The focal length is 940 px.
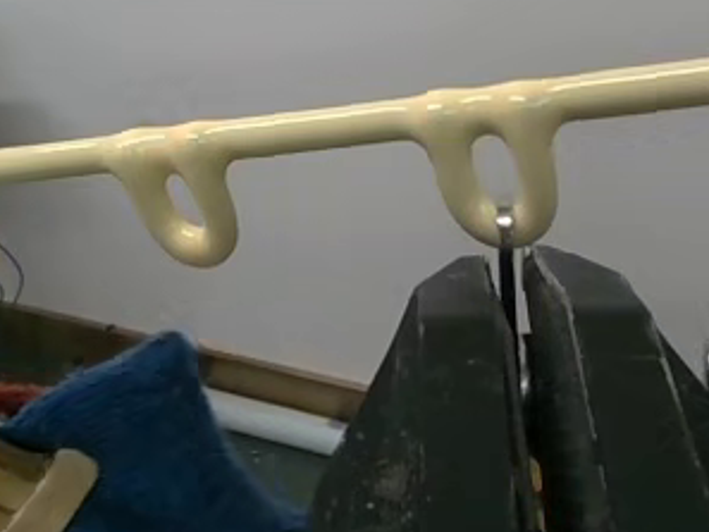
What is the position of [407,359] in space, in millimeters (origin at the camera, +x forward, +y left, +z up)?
(77, -4, -7)

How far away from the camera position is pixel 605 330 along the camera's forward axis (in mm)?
78

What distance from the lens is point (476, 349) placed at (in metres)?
0.076

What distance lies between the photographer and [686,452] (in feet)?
0.218

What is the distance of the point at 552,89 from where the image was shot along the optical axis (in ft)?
0.334

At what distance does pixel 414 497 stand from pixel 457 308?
21 millimetres

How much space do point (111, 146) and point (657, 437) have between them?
8.4 centimetres

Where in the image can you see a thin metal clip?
[507, 242]

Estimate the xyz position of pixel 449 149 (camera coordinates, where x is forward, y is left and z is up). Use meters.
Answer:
(0.106, -0.011, 0.014)

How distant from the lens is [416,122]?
10.9cm

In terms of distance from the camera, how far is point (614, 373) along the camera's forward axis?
2.90 inches

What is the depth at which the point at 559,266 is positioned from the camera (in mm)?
91

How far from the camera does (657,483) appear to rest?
64 mm

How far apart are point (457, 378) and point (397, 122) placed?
0.147 ft
